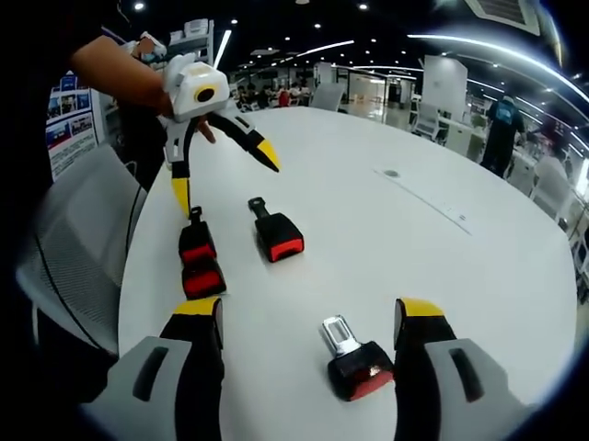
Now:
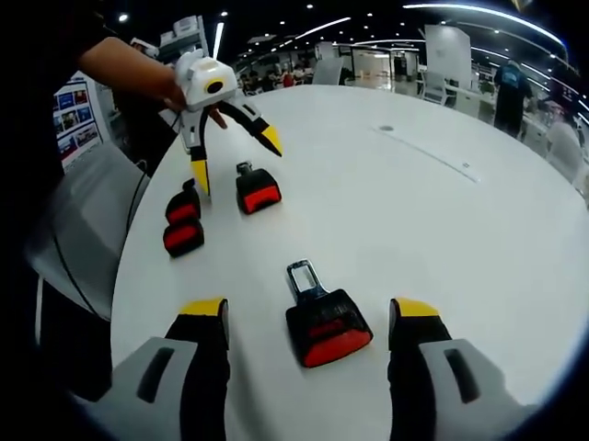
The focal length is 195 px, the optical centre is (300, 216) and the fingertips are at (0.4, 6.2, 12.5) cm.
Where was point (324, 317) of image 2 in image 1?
[361, 364]
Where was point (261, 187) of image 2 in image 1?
[287, 238]
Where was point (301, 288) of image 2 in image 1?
[337, 340]
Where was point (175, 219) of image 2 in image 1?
[189, 257]
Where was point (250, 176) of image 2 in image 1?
[270, 221]
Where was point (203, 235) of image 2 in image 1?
[224, 280]
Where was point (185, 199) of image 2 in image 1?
[198, 237]
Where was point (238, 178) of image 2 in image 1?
[257, 221]
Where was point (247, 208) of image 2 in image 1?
[271, 256]
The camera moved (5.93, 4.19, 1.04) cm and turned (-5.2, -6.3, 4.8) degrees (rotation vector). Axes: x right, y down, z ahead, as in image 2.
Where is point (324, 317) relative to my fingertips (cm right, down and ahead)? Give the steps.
In image 1: (361, 364)
Lens distortion: too large to triangulate
Depth ≈ 10.8 cm
Right of the camera ≈ 1.4 cm
Down from the camera ≈ 6.2 cm
From the fingertips = (right, down, depth) - fingertips = (1.4, 6.2, 10.8) - (0.4, 6.2, 12.5) = (1.0, 0.0, -1.7) cm
Between the fingers? yes
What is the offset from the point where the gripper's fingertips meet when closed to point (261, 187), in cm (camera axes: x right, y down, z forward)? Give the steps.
In image 1: (287, 238)
Lens distortion: small
With the camera's turn undone = (287, 238) rotated by (5.2, 6.3, -4.8) degrees = (310, 220)
Disparity in x = 310 - 261 = 49 px
Pixels from centre = 310 - 300 = 10 px
Depth = (focal length · move right - pixels from centre · move ahead) / disparity = (195 · 5.93 - 10 · 1.04) / 49 = (1156.35 - 10.4) / 49 = 1145.95 / 49 = 23.4 cm
Right of the camera = (x - centre x) · depth / focal length = (261 - 300) · 23.4 / 195 = -4.7 cm
Down from the camera = (y - centre y) · depth / focal length = (187 - 216) · 23.4 / 195 = -3.5 cm
From the fingertips = (right, down, depth) - fingertips = (-4.7, -3.5, 23.4) - (0.4, 6.2, 12.5) = (-5.1, -9.7, 10.9) cm
Between the fingers? no
